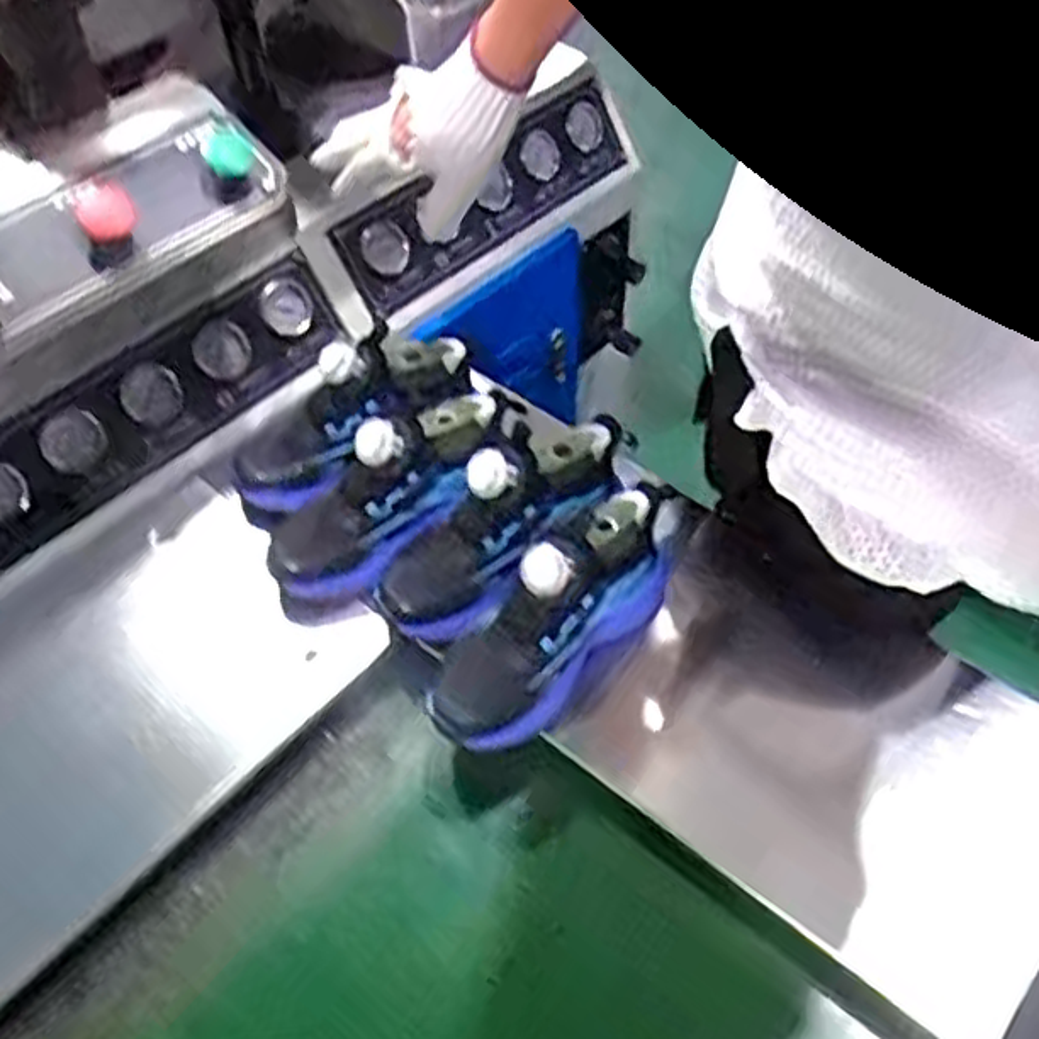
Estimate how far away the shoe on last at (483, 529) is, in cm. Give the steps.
Edge pixels: (393, 627), (608, 415)
Physical size across the view ≈ 21.2 cm
Size in pixels = √((608 − 393)² + (627 − 415)²) = 302 px
Focal length ≈ 1040 px
Depth = focal length × physical size / size in pixels = 1040 × 21.2 / 302 = 73.0 cm
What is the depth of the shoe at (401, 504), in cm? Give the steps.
Edge pixels: (493, 393), (293, 600)
Physical size across the view ≈ 21.1 cm
Size in pixels = √((493 − 293)² + (600 − 393)²) = 288 px
Depth = focal length × physical size / size in pixels = 1040 × 21.1 / 288 = 76.2 cm
